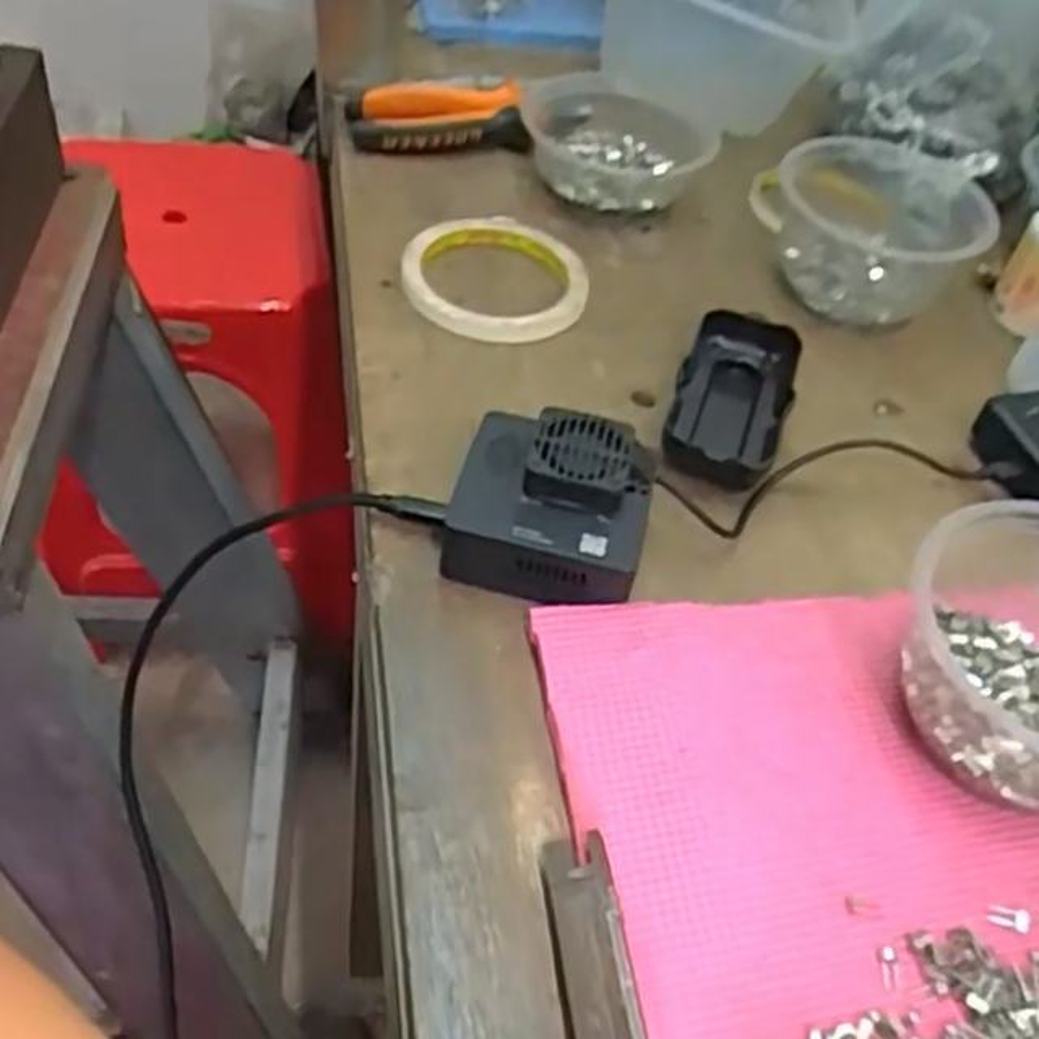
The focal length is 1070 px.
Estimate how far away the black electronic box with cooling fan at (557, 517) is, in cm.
43.5
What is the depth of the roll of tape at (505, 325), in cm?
56.4
